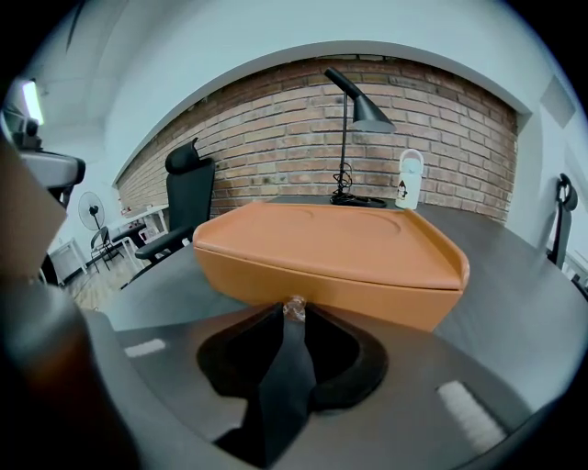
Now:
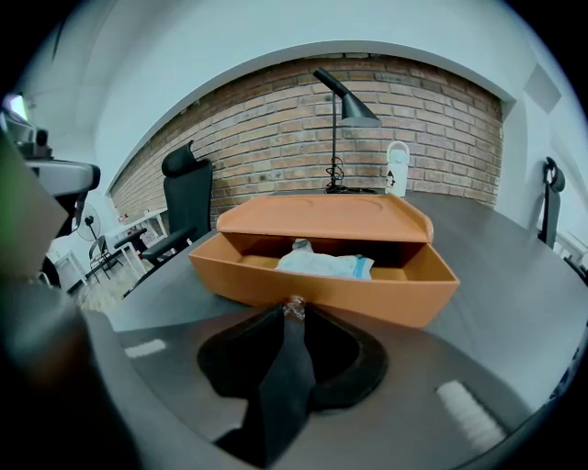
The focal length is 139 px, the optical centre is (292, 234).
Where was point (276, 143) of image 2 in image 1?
[282, 145]
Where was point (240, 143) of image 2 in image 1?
[245, 143]
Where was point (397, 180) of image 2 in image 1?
[409, 191]
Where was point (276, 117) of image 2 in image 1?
[283, 117]
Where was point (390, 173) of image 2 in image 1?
[402, 184]
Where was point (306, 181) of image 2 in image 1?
[311, 186]
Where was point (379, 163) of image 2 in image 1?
[390, 172]
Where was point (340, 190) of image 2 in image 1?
[347, 198]
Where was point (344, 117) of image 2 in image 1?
[355, 120]
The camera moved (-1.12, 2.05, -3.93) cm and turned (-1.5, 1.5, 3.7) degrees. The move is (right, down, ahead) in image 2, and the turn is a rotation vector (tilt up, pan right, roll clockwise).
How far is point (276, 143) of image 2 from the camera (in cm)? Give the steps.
Match in image 1: (282, 145)
Lens distortion: too large to triangulate
Estimated depth ≈ 64.9 cm
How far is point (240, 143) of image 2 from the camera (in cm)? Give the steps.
Match in image 1: (245, 143)
Lens distortion: too large to triangulate
Estimated depth ≈ 68.9 cm
